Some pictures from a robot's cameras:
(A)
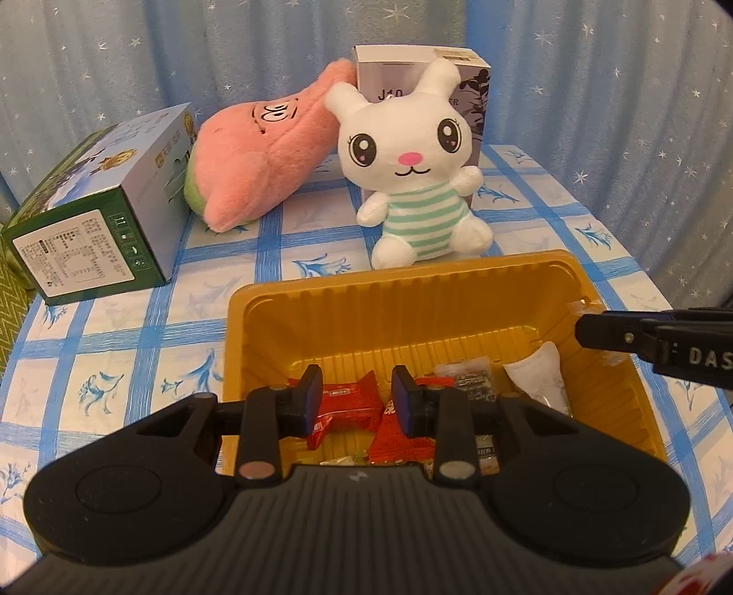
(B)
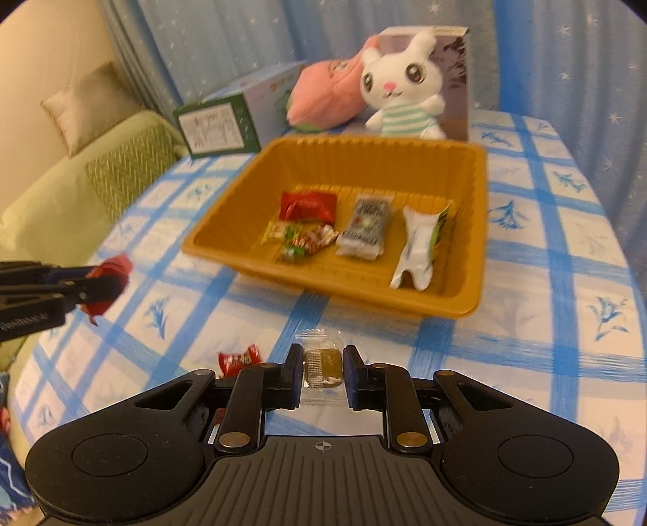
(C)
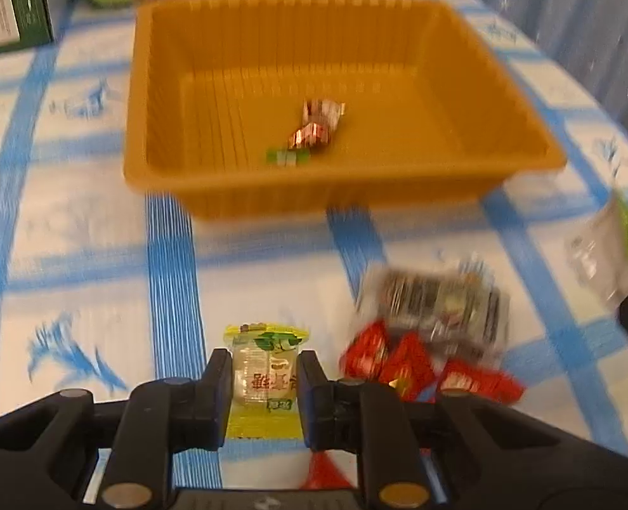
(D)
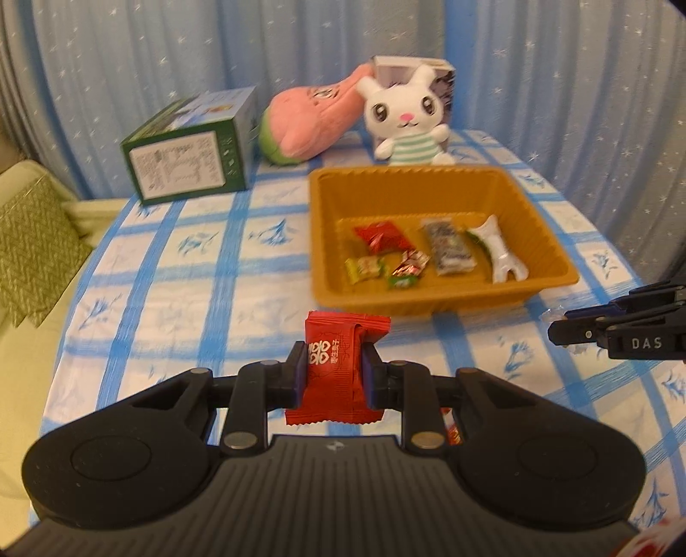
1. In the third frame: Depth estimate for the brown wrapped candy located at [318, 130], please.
Approx. 33.0 cm
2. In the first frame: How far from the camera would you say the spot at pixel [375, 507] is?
Approx. 5.0 cm
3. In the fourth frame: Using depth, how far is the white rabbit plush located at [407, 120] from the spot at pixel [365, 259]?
Approx. 23.6 cm
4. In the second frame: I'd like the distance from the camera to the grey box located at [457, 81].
Approx. 34.3 cm
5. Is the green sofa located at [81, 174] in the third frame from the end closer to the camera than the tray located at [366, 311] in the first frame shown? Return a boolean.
False
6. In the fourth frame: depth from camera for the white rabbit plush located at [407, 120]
Approx. 42.9 cm
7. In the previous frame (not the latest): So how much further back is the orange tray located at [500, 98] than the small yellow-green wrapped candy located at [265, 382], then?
Approx. 18.4 cm
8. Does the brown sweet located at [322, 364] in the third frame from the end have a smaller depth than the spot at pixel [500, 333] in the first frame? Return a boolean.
True
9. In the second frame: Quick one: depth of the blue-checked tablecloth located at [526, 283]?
Approx. 23.9 cm
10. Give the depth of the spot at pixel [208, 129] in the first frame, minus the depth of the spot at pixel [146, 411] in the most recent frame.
26.9 cm
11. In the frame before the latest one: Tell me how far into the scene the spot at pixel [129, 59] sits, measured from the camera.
Approx. 39.4 cm
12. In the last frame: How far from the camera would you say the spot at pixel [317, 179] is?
Approx. 37.6 cm
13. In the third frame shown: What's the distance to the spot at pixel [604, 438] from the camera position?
Approx. 23.1 cm
